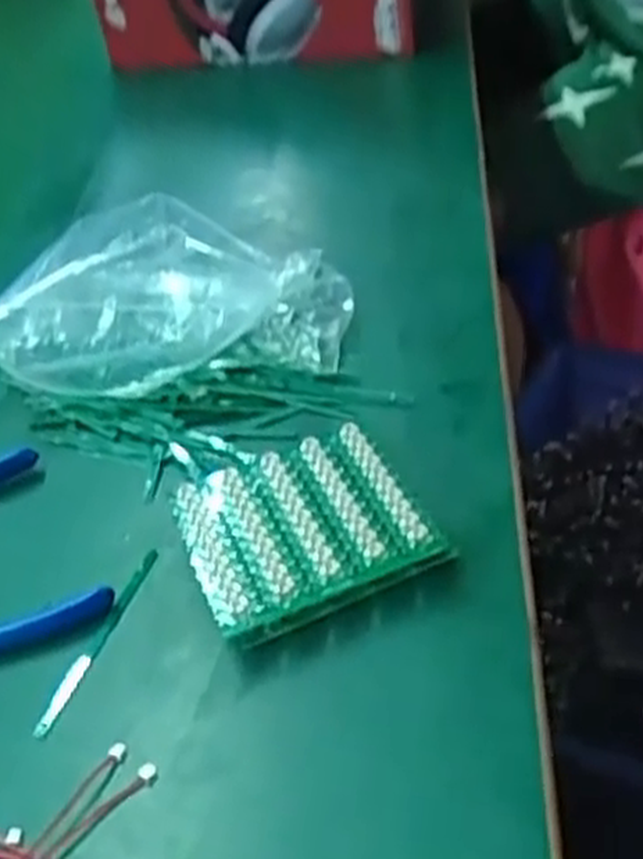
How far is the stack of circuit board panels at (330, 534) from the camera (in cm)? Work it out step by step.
Edges: (194, 576), (401, 484)
Actual size ≈ 8.9 cm
Apparent size = √((401 - 194)² + (576 - 484)²) = 227 px
Focal length ≈ 1050 px
Depth = focal length · actual size / apparent size = 1050 · 8.9 / 227 = 41.2 cm
